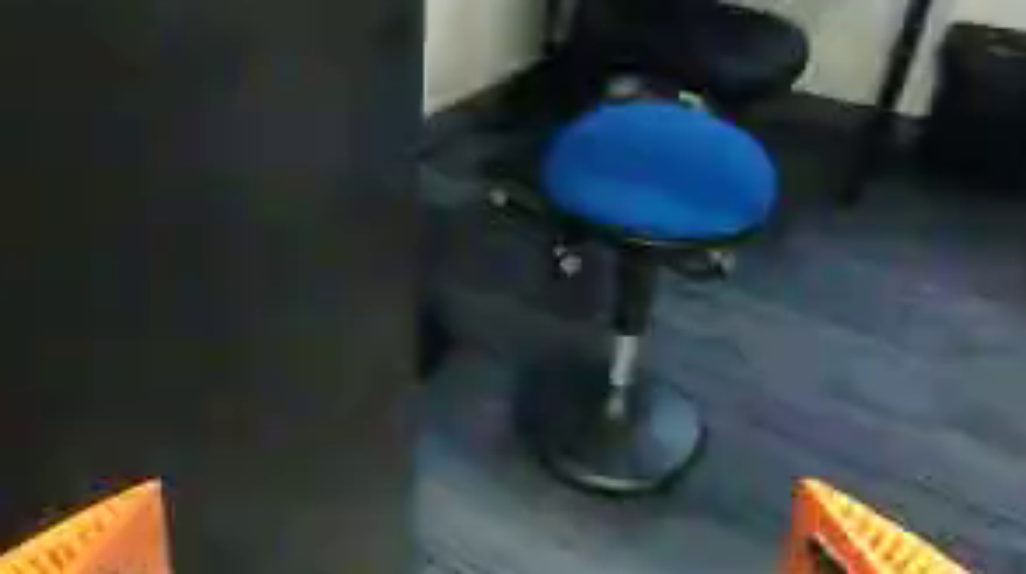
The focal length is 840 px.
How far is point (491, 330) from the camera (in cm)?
176.6
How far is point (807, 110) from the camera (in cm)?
283.1
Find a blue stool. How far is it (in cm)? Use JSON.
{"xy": [649, 176], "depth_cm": 116.4}
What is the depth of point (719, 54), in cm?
173.7
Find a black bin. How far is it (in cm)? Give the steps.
Position in the image: (1006, 89)
Opposite edges: (989, 188), (1024, 31)
Apparent size = sqrt((1024 - 989)**2 + (188 - 31)**2) = 161 px
Actual size ~ 44.2 cm
Depth = focal length * actual size / apparent size = 840 * 44.2 / 161 = 230.6 cm
